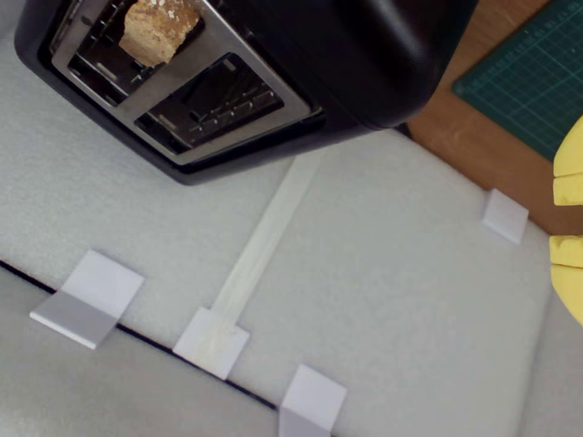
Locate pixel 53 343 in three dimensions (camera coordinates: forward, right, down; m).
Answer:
(0.434, -0.227, 0.120)

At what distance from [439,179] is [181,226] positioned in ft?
1.365

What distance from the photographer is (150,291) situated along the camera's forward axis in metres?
0.520

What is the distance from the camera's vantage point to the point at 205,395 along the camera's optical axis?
19.23 inches

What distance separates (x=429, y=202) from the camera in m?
0.699

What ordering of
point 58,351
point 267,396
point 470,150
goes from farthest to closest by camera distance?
point 470,150
point 267,396
point 58,351

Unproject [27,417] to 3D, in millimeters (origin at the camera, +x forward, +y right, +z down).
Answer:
(373, -219, 165)

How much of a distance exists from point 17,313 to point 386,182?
50.1 centimetres

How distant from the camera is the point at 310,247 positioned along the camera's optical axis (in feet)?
1.986

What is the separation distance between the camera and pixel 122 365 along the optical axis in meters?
0.457

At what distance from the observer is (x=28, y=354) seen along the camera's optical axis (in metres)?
0.414

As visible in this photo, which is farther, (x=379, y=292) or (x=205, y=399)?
(x=379, y=292)

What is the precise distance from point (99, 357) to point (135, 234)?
0.143 metres

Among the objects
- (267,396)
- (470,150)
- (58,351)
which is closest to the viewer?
(58,351)

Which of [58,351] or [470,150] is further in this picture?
[470,150]

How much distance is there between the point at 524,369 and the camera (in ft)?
2.194

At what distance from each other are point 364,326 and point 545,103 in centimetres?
37.2

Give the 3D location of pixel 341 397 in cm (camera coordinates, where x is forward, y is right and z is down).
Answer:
(56.5, 6.4, 22.9)

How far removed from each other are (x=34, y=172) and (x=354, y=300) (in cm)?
41.7

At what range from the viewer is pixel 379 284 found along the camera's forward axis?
2.079 feet

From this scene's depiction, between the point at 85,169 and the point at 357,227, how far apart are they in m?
0.359

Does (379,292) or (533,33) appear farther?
(379,292)

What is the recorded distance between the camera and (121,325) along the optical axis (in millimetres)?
506
